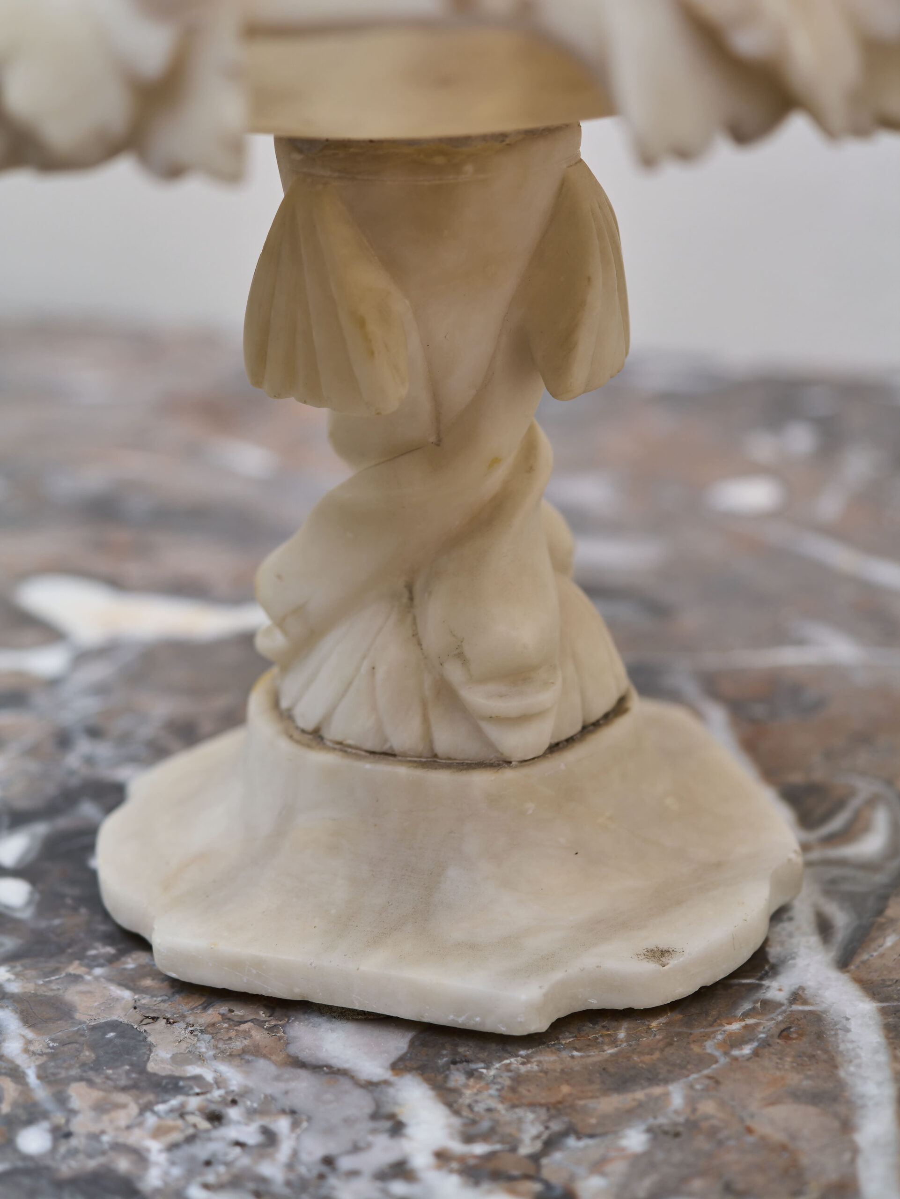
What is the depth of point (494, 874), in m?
0.525
